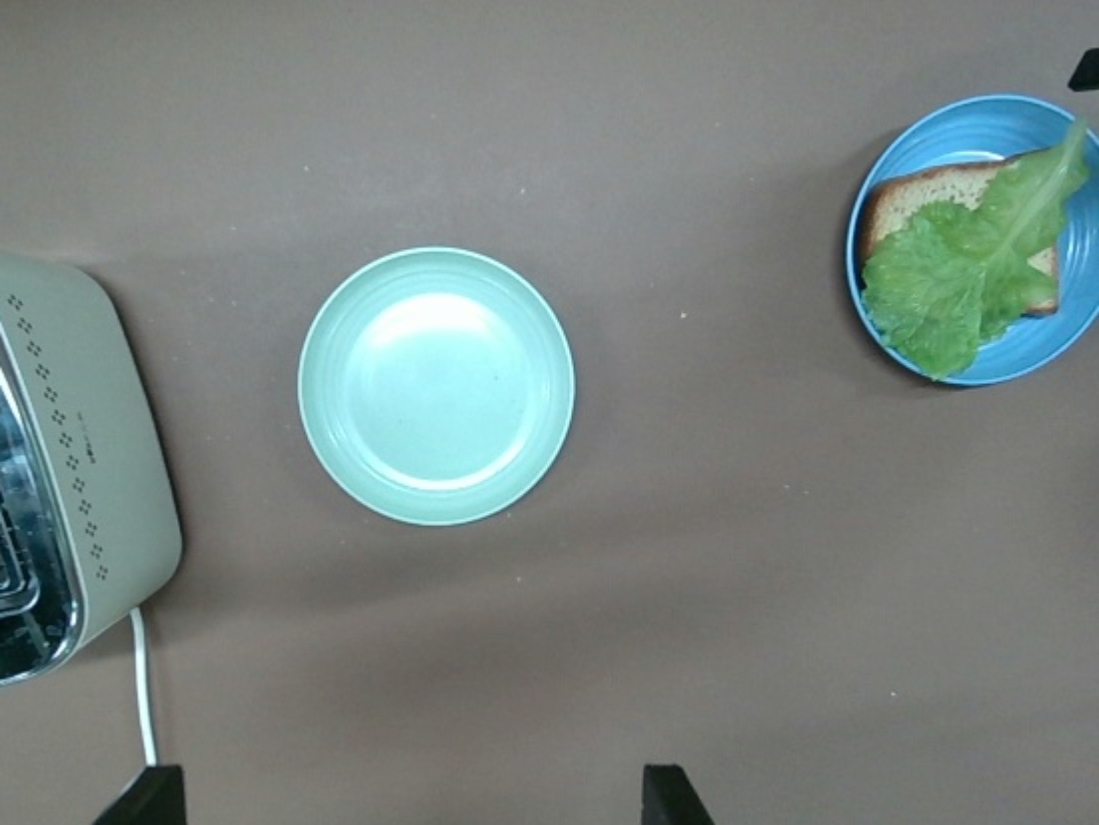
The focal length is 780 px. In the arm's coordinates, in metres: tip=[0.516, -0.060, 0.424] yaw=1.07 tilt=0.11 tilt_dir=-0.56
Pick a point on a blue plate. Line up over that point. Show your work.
Blue plate: pixel (434, 360)
Going straight down, the gripper lands at: (455, 461)
Error right in the image: about -0.014 m
Error up in the image: about 0.075 m
Image right, in the arm's axes = (cos(yaw), sin(yaw)) = (cos(1.07), sin(1.07)) = (0.480, 0.877)
Image up, in the arm's axes = (-sin(yaw), cos(yaw)) = (-0.877, 0.480)
Move = error right * image right + error up * image up = -0.014 * (0.480, 0.877) + 0.075 * (-0.877, 0.480) = (-0.072, 0.024) m
Target = tip + move = (0.516, -0.060) + (-0.072, 0.024) = (0.444, -0.036) m
Length of the move = sqrt((-0.072)^2 + 0.024^2) = 0.076 m
Lined up already (within 0.02 m)? 0.076 >= 0.02, so no
